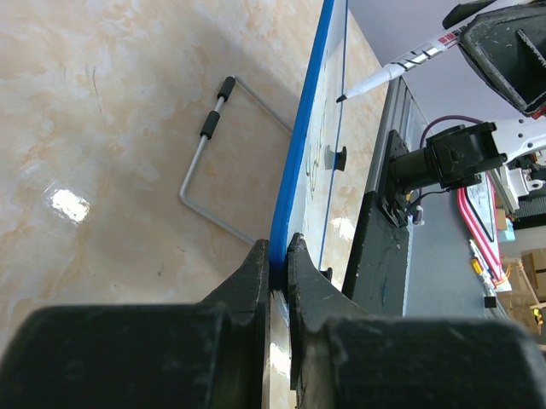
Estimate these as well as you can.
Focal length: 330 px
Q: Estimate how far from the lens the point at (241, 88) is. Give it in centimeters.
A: It's roughly 33 centimetres from the lens.
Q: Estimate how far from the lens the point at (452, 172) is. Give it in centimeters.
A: It's roughly 47 centimetres from the lens.
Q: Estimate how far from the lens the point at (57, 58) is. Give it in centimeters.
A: It's roughly 21 centimetres from the lens.
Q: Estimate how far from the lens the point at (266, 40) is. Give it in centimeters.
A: It's roughly 39 centimetres from the lens.
